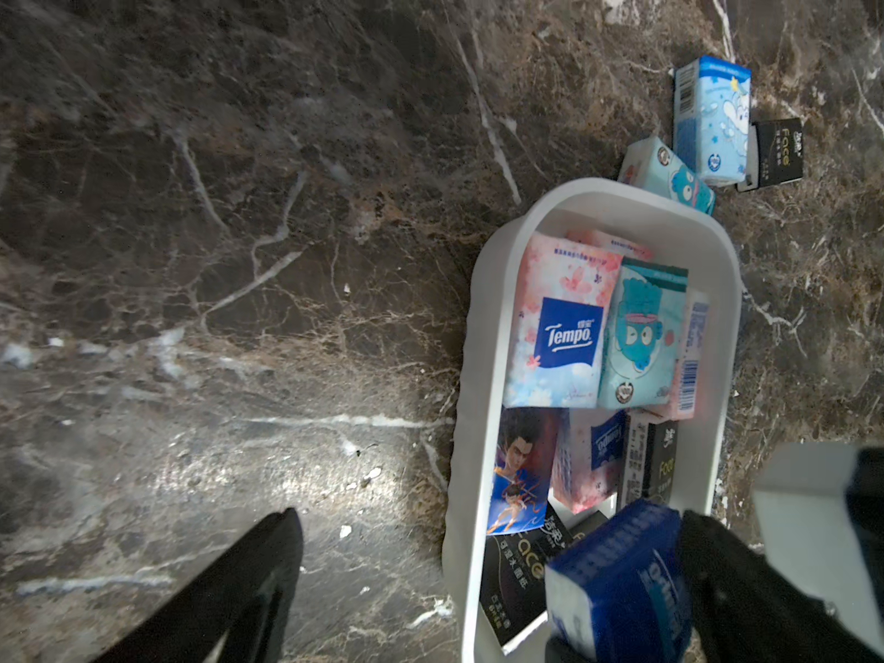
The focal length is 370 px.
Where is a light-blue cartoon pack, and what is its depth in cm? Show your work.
Position in the image: (711, 98)
Edge pixels: (675, 120), (749, 121)
Span in the image = √((749 − 675)² + (121 − 120)²) = 74 px
Real span ≈ 5.4 cm
Depth = focal length × real span / span in the image = 370 × 5.4 / 74 = 27.0 cm
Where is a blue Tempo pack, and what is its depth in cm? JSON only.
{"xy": [612, 611], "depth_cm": 11.4}
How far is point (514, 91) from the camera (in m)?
0.211
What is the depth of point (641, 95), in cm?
25.4
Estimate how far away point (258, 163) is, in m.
0.161
